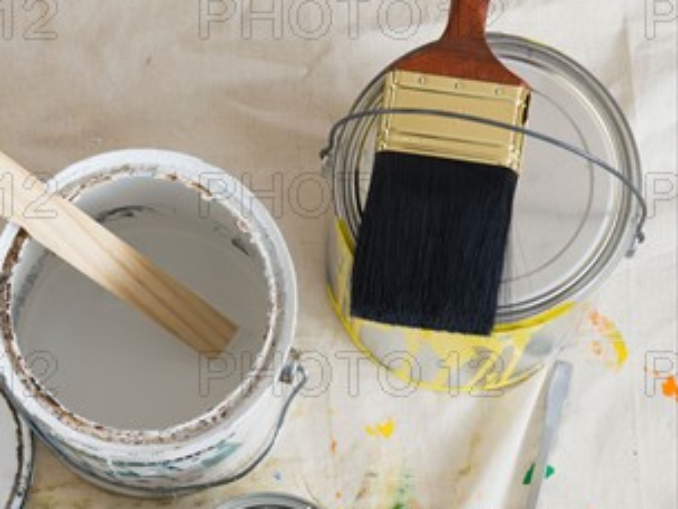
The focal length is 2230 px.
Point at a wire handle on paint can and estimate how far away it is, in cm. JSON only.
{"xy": [514, 130], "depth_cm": 119.0}
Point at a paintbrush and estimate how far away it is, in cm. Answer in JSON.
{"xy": [447, 143], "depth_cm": 119.7}
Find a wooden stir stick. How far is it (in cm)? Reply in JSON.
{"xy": [90, 246], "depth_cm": 124.6}
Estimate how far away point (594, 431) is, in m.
1.389
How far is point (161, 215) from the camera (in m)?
1.322
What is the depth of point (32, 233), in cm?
123.0
